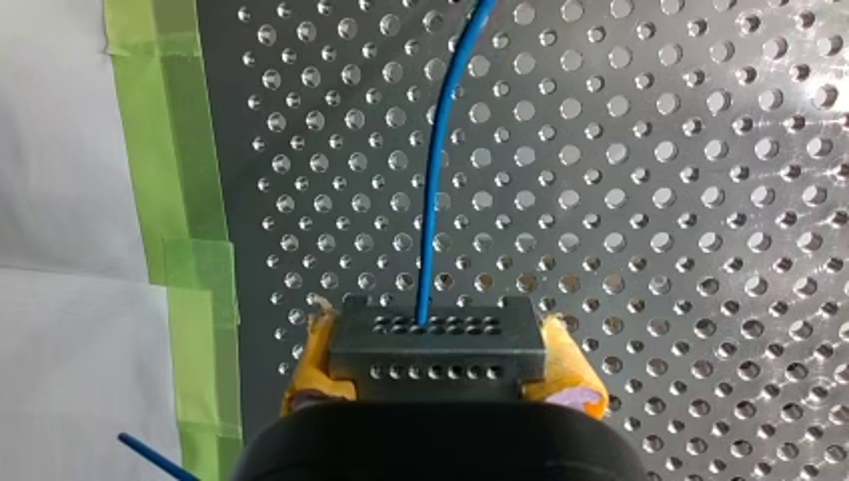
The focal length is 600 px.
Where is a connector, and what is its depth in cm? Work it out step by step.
Position in the image: (437, 333)
Edge pixels: (331, 348), (543, 348)
Size in pixels = 543 - 331 = 212 px
True size ~ 4.0 cm
Distance from the camera = focal length * true size / size in pixels = 600 * 4.0 / 212 = 11.3 cm
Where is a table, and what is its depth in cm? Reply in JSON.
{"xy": [649, 201], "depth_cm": 26.9}
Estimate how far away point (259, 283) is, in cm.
31.9
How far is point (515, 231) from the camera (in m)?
0.285
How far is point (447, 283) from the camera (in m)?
0.300
